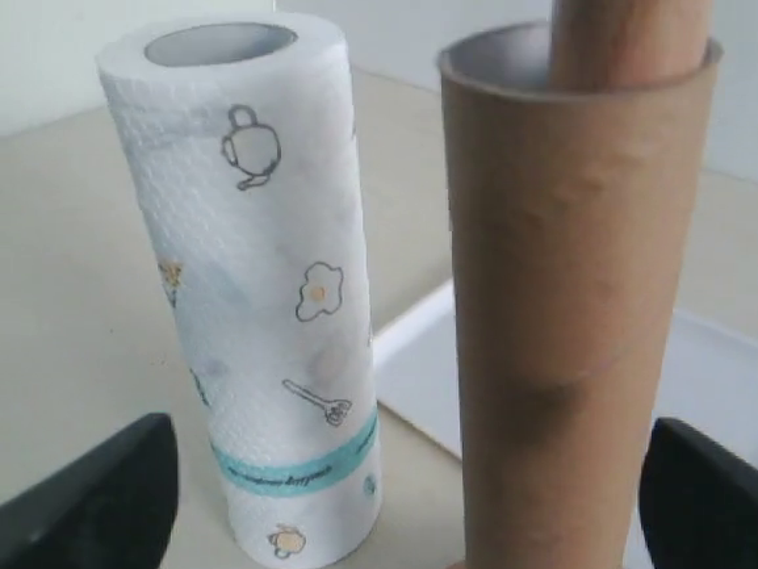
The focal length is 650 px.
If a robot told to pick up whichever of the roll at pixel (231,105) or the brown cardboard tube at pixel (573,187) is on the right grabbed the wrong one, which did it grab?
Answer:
the roll
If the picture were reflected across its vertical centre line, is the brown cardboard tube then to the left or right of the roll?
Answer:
left
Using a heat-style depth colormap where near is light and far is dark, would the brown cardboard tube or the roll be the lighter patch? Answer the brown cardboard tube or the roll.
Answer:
the brown cardboard tube
